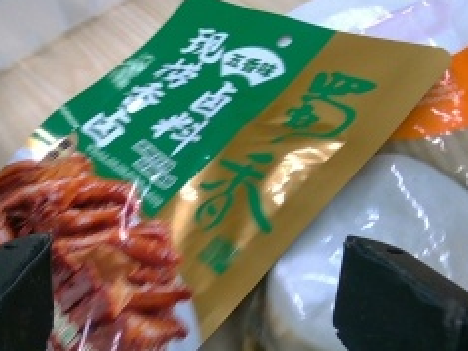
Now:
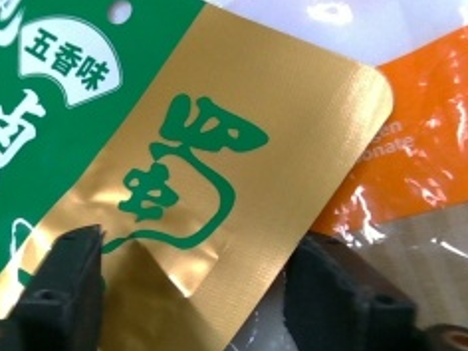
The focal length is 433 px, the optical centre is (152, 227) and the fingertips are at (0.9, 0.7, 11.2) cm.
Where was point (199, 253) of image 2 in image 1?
[333, 140]
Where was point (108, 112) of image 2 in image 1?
[275, 85]
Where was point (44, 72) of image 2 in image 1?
[236, 73]
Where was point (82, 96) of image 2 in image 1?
[259, 80]
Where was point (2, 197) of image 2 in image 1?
[211, 130]
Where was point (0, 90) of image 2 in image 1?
[209, 83]
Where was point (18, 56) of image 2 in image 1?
[220, 67]
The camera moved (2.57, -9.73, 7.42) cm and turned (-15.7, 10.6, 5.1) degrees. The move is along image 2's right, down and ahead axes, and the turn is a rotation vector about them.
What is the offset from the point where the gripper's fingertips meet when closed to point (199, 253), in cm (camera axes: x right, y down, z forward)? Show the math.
Same point in image 1: (333, 140)
Lens distortion: small
With the camera's turn undone = (333, 140) rotated by (15.7, -10.6, -5.1) degrees = (244, 2)
Shift in y = 2 - 253 = -251 px
Pixels from centre = 2 - 227 = -225 px
Depth = (focal length · move down - pixels from centre · move ahead) / shift = (433 · (-9.73) - (-225) · 7.42) / (-251) = (-4213.09 - (-1669.5)) / (-251) = -2543.59 / (-251) = 10.1 cm
Right of the camera = (x - centre x) · depth / focal length = (199 - 152) · 10.1 / 433 = 1.1 cm
Down from the camera = (y - centre y) · depth / focal length = (253 - 227) · 10.1 / 433 = 0.6 cm
Offset = (right, down, depth) - fingertips = (1.1, 0.6, 10.1) - (0.9, 0.7, 11.2) = (0.2, -0.1, -1.1) cm
If I closed now, would that point be between the fingertips? yes
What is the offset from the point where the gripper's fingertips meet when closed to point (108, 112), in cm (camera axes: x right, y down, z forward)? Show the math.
Same point in image 1: (275, 85)
Lens distortion: small
With the camera's turn undone = (275, 85) rotated by (15.7, -10.6, -5.1) degrees = (183, -64)
Shift in y = -64 - 112 = -176 px
Pixels from centre = -64 - 227 = -291 px
Depth = (focal length · move down - pixels from centre · move ahead) / shift = (433 · (-9.73) - (-291) · 7.42) / (-176) = (-4213.09 - (-2159.22)) / (-176) = -2053.87 / (-176) = 11.7 cm
Right of the camera = (x - centre x) · depth / focal length = (108 - 152) · 11.7 / 433 = -1.2 cm
Down from the camera = (y - centre y) · depth / focal length = (112 - 227) · 11.7 / 433 = -3.1 cm
Offset = (right, down, depth) - fingertips = (-1.2, -3.1, 11.7) - (0.9, 0.7, 11.2) = (-2.1, -3.8, 0.5) cm
If I closed now, would that point be between the fingertips? no
